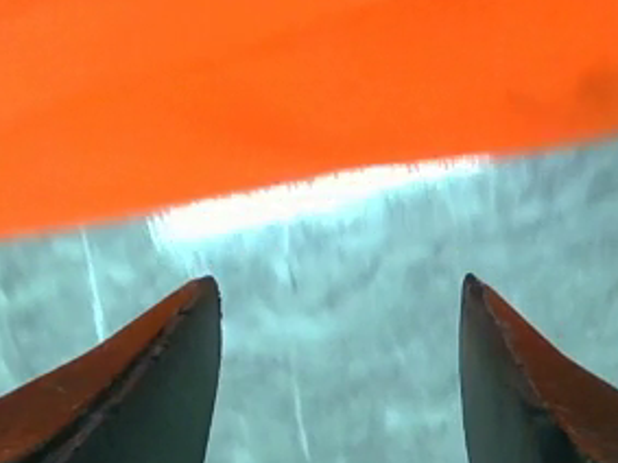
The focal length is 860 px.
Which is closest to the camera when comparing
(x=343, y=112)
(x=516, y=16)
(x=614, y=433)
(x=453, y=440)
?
(x=614, y=433)

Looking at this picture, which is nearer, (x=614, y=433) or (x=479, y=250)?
(x=614, y=433)

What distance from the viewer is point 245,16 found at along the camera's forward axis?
0.783 ft

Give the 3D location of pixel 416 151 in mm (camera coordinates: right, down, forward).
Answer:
(30, -23, 241)

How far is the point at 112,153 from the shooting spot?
27.5 centimetres

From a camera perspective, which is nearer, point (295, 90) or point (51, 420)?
point (51, 420)

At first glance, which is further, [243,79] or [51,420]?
[243,79]

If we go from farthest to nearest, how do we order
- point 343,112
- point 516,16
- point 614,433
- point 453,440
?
point 453,440 > point 343,112 > point 516,16 > point 614,433

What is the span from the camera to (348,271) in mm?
272

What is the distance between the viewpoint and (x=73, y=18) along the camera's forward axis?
25.7cm

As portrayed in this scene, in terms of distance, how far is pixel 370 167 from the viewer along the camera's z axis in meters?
0.250

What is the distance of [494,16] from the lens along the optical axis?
0.214m

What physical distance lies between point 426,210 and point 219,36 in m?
0.079

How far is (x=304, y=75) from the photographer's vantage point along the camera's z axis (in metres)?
0.242

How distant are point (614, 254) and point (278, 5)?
0.386 feet

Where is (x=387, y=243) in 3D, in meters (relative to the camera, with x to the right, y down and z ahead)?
(0.024, 0.004, 0.263)

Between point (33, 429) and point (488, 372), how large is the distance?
2.21 inches

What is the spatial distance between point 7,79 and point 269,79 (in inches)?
3.48

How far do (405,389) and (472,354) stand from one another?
16.4 centimetres

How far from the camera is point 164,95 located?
0.848ft

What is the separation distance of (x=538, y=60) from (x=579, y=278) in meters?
0.068

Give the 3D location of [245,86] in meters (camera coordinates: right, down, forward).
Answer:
(-0.018, -0.042, 0.249)

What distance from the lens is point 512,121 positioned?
8.89 inches
